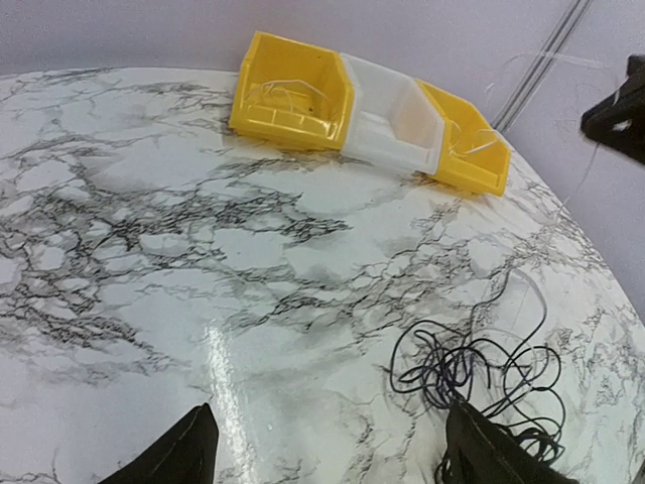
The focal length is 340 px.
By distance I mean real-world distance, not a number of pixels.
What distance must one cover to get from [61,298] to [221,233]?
13.2 cm

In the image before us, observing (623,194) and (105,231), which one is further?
(623,194)

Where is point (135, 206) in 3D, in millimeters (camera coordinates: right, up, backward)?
(-157, 34, -245)

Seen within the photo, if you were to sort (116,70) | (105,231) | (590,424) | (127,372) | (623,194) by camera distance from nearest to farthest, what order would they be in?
1. (127,372)
2. (105,231)
3. (590,424)
4. (116,70)
5. (623,194)

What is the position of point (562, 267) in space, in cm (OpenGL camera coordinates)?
(34.9, -2.9, -42.5)

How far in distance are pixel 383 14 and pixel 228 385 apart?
57.1 centimetres

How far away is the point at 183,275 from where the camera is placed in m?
0.224

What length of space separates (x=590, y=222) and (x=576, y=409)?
0.494 meters

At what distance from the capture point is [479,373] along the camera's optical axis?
10.00 inches

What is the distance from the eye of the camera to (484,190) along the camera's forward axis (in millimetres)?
418

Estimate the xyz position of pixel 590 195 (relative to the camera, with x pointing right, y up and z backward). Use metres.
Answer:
(0.563, 0.115, -0.578)

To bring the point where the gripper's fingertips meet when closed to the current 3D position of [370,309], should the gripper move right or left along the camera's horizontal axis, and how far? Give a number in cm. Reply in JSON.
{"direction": "right", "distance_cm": 3.2}

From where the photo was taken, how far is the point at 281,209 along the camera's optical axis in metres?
0.299

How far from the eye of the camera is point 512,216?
45.7 cm

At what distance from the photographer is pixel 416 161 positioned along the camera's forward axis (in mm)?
377

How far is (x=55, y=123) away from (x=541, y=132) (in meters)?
0.914

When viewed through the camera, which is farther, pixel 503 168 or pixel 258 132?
pixel 503 168

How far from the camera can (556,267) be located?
0.417 m

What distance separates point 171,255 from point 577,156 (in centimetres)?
78.9

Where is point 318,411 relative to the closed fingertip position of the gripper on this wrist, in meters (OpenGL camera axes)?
(-0.007, -0.049, -0.103)

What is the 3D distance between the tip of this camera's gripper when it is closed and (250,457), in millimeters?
107

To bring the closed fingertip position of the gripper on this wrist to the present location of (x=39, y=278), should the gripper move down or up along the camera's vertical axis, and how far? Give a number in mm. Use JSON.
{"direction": "up", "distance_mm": 32}

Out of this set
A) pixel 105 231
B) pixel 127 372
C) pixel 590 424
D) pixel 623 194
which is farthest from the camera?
pixel 623 194

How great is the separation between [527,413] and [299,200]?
288 millimetres

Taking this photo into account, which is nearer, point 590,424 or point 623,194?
point 590,424

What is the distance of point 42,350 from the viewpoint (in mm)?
152

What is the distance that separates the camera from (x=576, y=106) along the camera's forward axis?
1.902 ft
